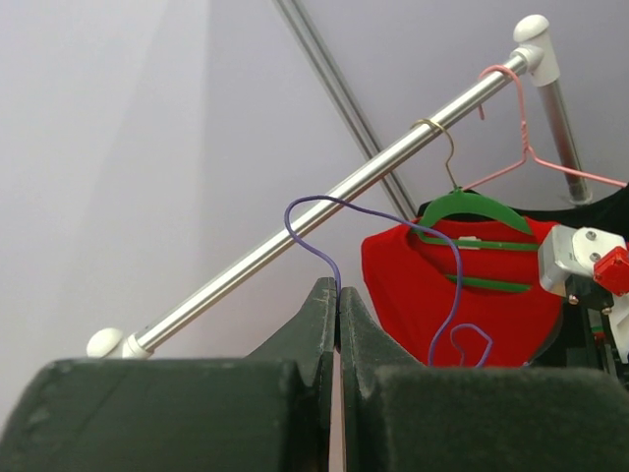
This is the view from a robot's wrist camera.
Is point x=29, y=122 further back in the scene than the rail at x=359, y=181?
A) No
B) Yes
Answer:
B
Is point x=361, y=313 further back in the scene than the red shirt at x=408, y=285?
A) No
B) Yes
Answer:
A
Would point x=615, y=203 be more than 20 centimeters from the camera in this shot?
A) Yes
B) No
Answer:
A
